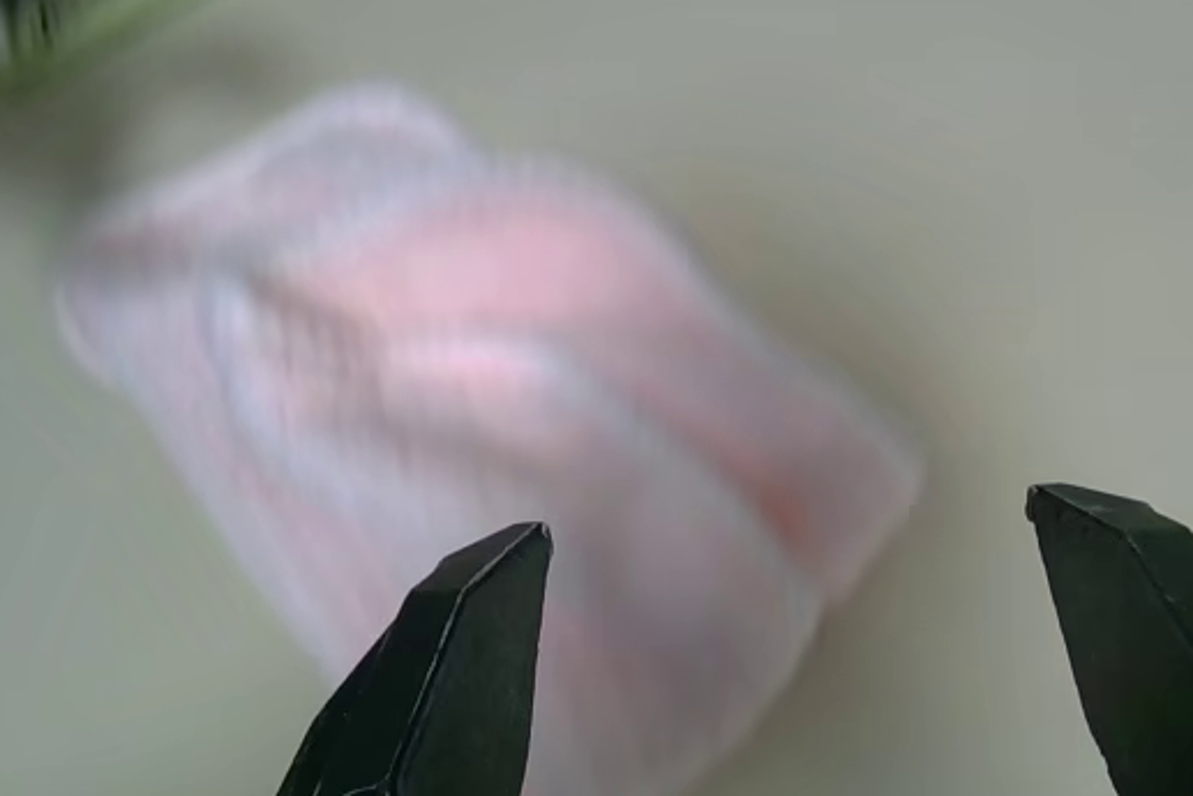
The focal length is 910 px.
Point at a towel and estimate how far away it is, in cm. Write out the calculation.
Pixel: (504, 354)
Opposite edges: (288, 624), (651, 215)
Size in the image = √((651 − 288)² + (624 − 215)²) = 547 px
True size ≈ 16.2 cm
Depth = focal length × true size / size in the image = 910 × 16.2 / 547 = 27.0 cm
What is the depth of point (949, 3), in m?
0.304
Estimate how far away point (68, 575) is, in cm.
26.8
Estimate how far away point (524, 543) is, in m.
0.120
